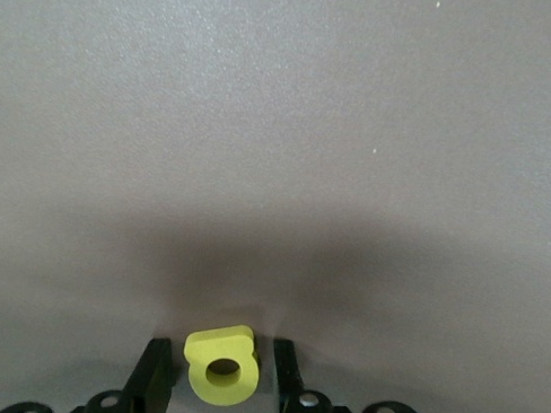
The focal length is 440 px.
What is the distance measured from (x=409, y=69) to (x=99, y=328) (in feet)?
0.450

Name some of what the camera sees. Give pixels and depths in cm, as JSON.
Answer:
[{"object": "small yellow letter", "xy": [222, 367], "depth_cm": 15.5}]

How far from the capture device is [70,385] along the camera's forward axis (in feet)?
0.504

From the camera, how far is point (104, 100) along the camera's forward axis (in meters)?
0.139

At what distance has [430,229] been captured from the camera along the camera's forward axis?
0.500 ft

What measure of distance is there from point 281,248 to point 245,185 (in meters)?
0.025

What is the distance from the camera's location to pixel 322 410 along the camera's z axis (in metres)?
0.114

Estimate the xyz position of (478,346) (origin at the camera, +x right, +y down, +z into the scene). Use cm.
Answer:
(7.2, 5.0, 16.0)

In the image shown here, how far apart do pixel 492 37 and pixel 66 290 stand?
0.166m

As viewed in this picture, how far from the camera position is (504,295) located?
0.517ft

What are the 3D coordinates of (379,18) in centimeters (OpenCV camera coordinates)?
(3.3, -6.0, 14.1)

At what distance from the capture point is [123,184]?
144mm

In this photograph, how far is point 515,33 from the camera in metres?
0.144

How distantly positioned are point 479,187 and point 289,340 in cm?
8.3

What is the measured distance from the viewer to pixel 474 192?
0.151m
